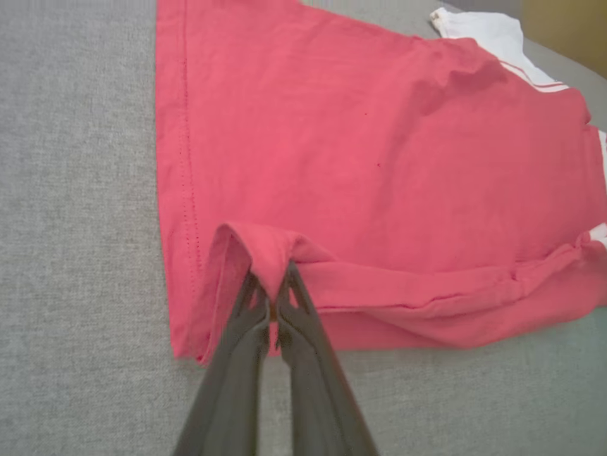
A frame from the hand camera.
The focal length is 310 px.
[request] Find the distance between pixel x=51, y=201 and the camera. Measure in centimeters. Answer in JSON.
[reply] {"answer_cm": 12.8}
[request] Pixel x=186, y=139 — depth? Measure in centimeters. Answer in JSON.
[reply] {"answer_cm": 16.2}
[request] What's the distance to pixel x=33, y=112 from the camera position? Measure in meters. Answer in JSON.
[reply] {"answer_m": 0.137}
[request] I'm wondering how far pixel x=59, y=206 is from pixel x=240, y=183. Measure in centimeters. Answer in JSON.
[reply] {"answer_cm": 8.7}
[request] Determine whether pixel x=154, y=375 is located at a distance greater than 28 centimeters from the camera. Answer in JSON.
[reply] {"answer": false}
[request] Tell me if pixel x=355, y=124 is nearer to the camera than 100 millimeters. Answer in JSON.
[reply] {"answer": false}
